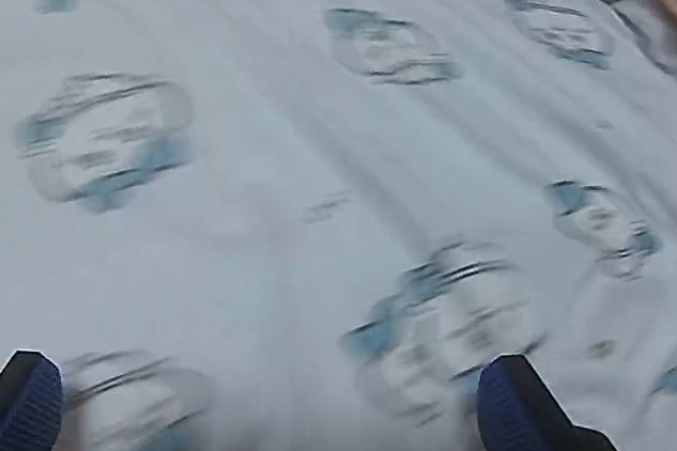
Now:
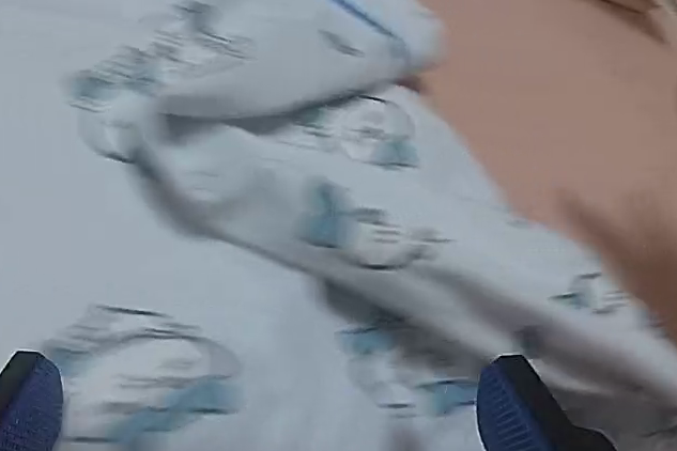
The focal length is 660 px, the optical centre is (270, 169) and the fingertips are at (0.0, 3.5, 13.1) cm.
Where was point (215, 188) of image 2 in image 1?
[179, 205]
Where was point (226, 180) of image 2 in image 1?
[190, 193]
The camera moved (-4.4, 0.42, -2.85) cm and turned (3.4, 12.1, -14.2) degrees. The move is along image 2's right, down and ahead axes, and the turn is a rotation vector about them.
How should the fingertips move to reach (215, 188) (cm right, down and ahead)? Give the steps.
Same point in image 1: (179, 205)
Lens distortion: small
Without the rotation = (179, 205) rotated by (-3.4, -12.1, 14.2) degrees = (20, 204)
Parallax in x = 20 - 215 = -195 px
Pixels from centre = 20 - 270 = -250 px
Depth = (focal length * move right - pixels from centre * move ahead) / parallax = (660 * (-4.4) - (-250) * (-2.85)) / (-195) = (-2904 - 712.5) / (-195) = -3616.5 / (-195) = 18.5 cm
Right of the camera = (x - centre x) * depth / focal length = (215 - 270) * 18.5 / 660 = -1.5 cm
Down from the camera = (y - centre y) * depth / focal length = (188 - 169) * 18.5 / 660 = 0.5 cm
From the fingertips = (right, down, depth) - fingertips = (-1.5, 0.5, 18.5) - (0.0, 3.5, 13.1) = (-1.5, -3.0, 5.4) cm
Between the fingers? no
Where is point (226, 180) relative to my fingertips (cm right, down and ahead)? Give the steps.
Same point in image 1: (190, 193)
Lens distortion: small
Without the rotation = (190, 193) rotated by (-3.4, -12.1, 14.2) degrees = (35, 195)
Parallax in x = 35 - 226 = -191 px
Pixels from centre = 35 - 270 = -235 px
Depth = (focal length * move right - pixels from centre * move ahead) / parallax = (660 * (-4.4) - (-235) * (-2.85)) / (-191) = (-2904 - 669.75) / (-191) = -3573.75 / (-191) = 18.7 cm
Right of the camera = (x - centre x) * depth / focal length = (226 - 270) * 18.7 / 660 = -1.2 cm
Down from the camera = (y - centre y) * depth / focal length = (180 - 169) * 18.7 / 660 = 0.3 cm
From the fingertips = (right, down, depth) - fingertips = (-1.2, 0.3, 18.7) - (0.0, 3.5, 13.1) = (-1.2, -3.2, 5.6) cm
Between the fingers? no
